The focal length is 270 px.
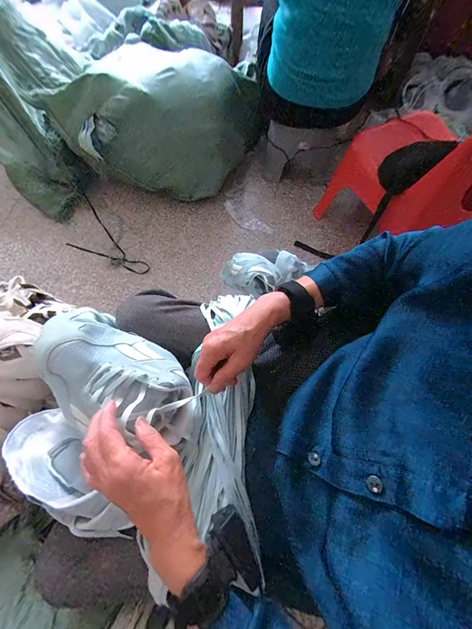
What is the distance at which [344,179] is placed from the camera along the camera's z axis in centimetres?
88.3

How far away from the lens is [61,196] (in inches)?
41.75

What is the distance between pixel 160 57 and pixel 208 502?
4.164ft

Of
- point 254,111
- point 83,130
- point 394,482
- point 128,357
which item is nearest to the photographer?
point 394,482

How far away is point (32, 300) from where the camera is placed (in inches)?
27.52

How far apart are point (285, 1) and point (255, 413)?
1.05 metres

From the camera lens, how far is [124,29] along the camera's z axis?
4.303ft

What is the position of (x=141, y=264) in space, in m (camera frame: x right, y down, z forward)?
(-0.358, -0.189, 1.038)

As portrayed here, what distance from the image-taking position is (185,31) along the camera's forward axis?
116.2 centimetres

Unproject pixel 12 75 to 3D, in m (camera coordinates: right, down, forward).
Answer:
(-0.813, -0.872, 0.998)

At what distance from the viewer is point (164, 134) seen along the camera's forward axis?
0.94 meters

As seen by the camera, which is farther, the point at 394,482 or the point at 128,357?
the point at 128,357

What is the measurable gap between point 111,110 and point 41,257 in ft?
1.92

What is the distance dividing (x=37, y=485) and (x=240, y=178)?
1123 mm

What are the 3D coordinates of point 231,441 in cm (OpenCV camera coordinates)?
(-0.7, 18.6, 40.0)

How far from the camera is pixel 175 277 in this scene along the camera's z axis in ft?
3.36

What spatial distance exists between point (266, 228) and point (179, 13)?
1.30 meters

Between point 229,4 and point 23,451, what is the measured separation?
2.26 metres

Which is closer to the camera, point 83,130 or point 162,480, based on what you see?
point 162,480

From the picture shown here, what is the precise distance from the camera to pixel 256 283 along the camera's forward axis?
76.9 cm

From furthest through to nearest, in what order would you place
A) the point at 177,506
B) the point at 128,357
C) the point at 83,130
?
1. the point at 83,130
2. the point at 128,357
3. the point at 177,506

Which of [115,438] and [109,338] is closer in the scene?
[115,438]

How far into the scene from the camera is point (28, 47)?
101.6 centimetres
